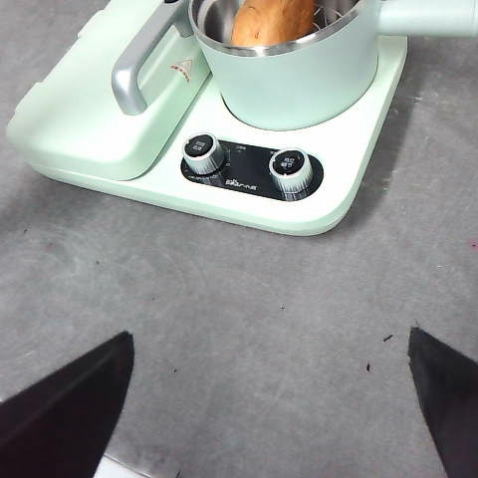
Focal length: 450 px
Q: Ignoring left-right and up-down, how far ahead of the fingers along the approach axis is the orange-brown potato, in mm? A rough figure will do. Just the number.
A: 292
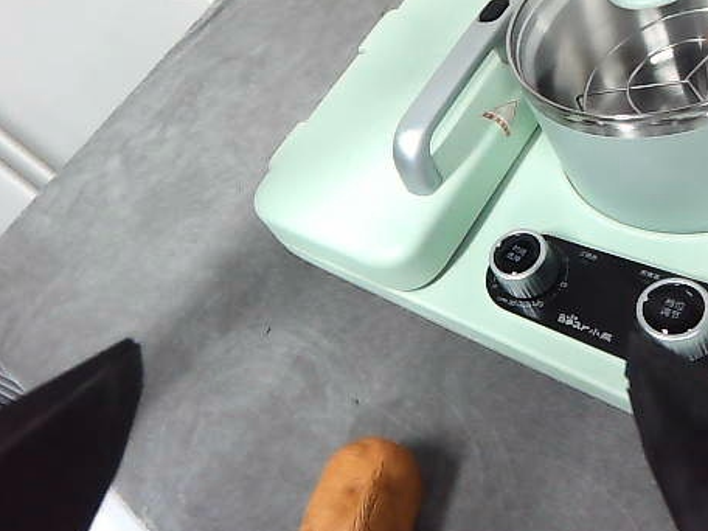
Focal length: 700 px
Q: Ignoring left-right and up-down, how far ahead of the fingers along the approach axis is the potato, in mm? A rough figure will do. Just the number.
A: 167
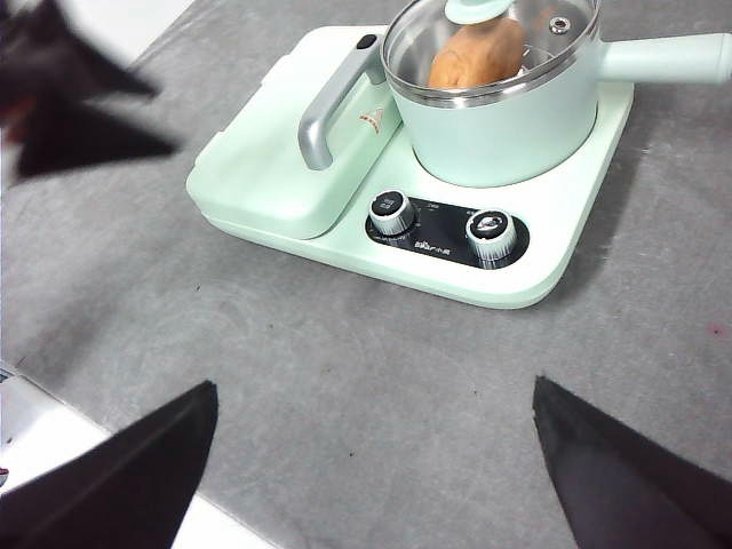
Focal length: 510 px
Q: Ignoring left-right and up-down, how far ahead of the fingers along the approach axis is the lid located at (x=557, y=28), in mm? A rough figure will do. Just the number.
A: 289
